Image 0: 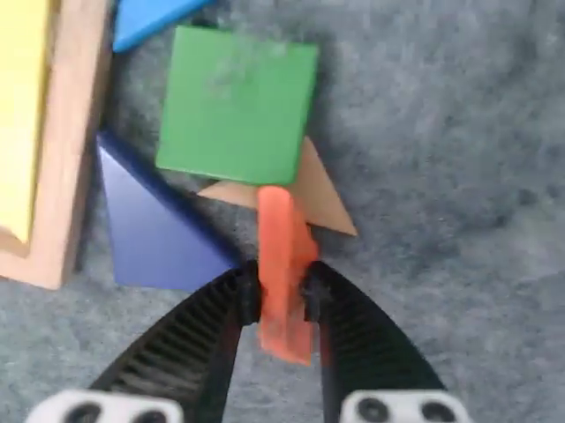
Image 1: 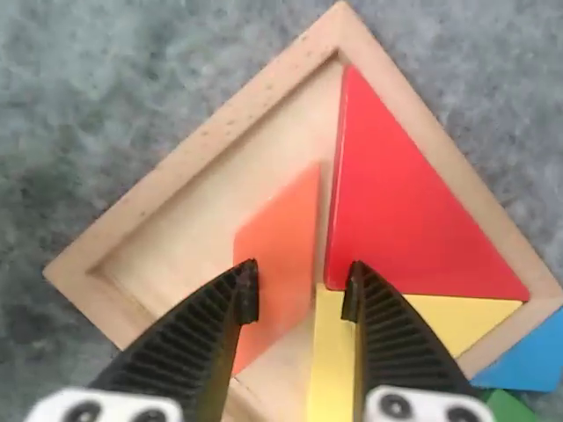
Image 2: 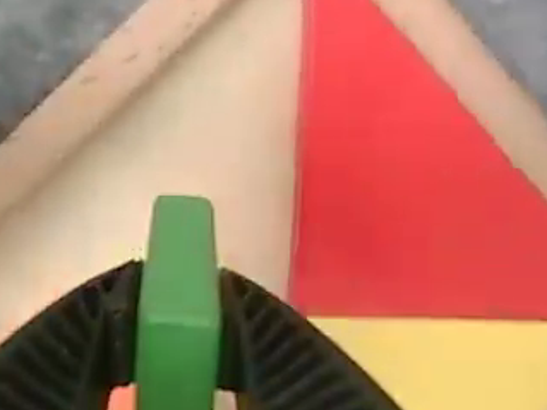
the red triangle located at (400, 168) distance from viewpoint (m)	0.146
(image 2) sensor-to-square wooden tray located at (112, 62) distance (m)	0.137
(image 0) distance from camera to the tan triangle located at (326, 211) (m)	0.115
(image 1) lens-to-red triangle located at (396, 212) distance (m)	0.127
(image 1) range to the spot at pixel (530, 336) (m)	0.134
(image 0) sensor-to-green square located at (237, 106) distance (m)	0.099
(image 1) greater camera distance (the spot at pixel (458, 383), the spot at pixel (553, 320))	spot at pixel (553, 320)
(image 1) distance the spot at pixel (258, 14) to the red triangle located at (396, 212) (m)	0.075
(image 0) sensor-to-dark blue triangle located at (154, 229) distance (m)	0.113
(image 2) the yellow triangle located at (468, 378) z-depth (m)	0.159
